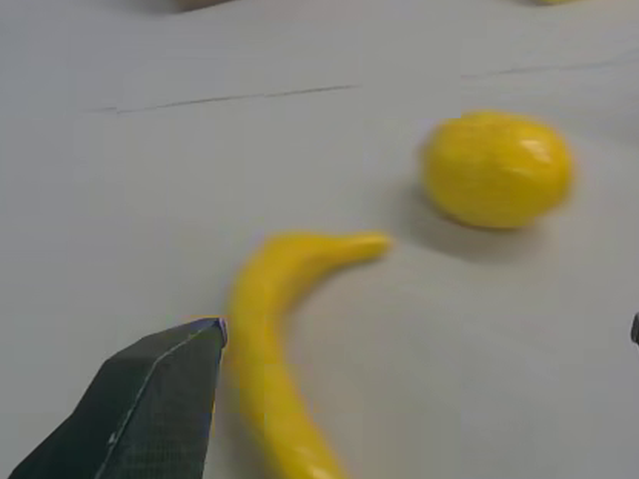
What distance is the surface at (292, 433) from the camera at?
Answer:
roughly 194 millimetres
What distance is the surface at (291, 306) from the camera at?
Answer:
roughly 261 millimetres
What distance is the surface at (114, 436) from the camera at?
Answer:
roughly 63 millimetres
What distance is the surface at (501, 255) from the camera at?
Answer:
roughly 275 millimetres
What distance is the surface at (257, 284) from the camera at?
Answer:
roughly 242 millimetres
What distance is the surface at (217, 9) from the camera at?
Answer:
roughly 481 millimetres
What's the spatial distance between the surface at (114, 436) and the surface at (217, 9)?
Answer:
roughly 464 millimetres
